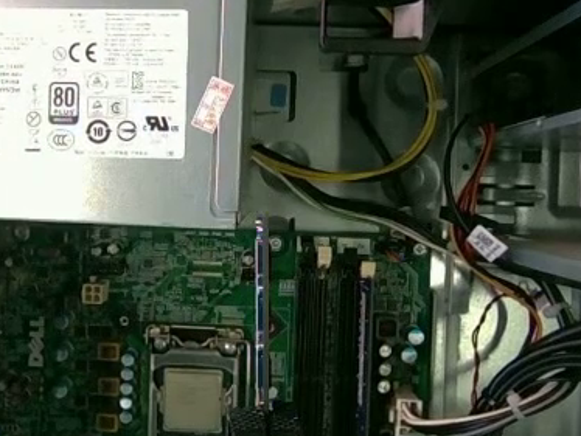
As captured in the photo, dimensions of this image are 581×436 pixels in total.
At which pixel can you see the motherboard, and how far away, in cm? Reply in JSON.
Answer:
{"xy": [47, 328], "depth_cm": 31.2}

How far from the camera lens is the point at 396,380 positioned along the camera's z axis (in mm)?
314

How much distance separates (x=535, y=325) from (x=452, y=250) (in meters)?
0.059

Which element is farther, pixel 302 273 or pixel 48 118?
pixel 302 273

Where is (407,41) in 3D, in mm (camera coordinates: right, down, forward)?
(33, -50, 174)

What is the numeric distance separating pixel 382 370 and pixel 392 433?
0.104 feet

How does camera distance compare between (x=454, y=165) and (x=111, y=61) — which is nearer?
(x=111, y=61)

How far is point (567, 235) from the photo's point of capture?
32.8cm

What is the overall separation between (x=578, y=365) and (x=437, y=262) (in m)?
0.092

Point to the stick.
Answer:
(263, 311)

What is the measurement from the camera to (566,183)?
0.327 meters

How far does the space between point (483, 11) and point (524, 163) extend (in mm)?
90

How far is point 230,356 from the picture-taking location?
12.33 inches

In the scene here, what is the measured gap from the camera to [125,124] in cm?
17.1

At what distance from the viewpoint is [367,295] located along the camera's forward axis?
1.012 feet

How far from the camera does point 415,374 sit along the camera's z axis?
316 millimetres

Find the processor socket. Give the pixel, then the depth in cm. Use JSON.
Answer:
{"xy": [188, 401], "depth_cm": 31.1}

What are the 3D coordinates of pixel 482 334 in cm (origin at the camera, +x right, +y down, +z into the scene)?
(9.8, 6.0, 33.2)

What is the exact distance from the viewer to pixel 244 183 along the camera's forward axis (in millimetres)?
189

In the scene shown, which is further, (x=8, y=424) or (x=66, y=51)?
(x=8, y=424)
